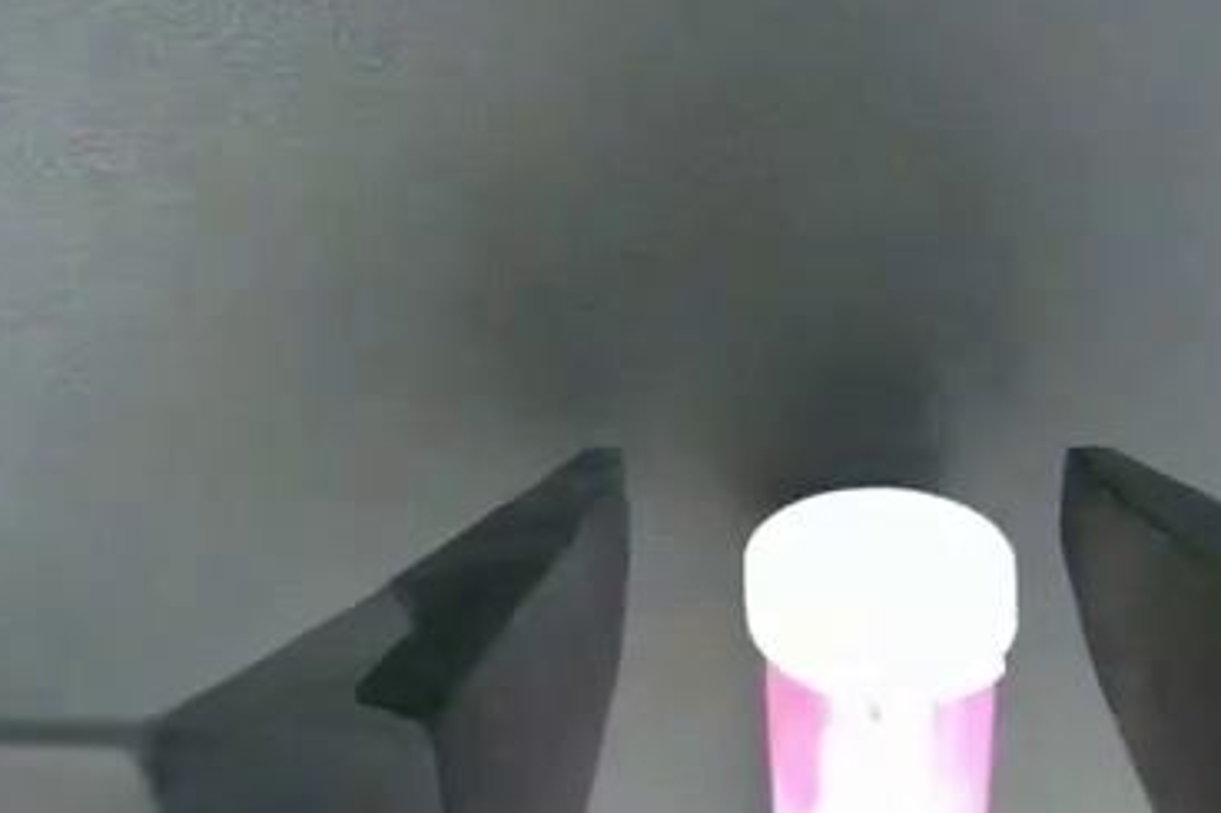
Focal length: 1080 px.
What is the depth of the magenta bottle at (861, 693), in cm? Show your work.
Real size ≈ 2.0 cm
Opposite edges: (768, 693), (993, 693)
Size in the image = 993 − 768 = 225 px
Depth = focal length × real size ÷ size in the image = 1080 × 2.0 ÷ 225 = 9.6 cm
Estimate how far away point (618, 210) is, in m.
0.109
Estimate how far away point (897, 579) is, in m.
0.101
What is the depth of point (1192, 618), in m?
0.078
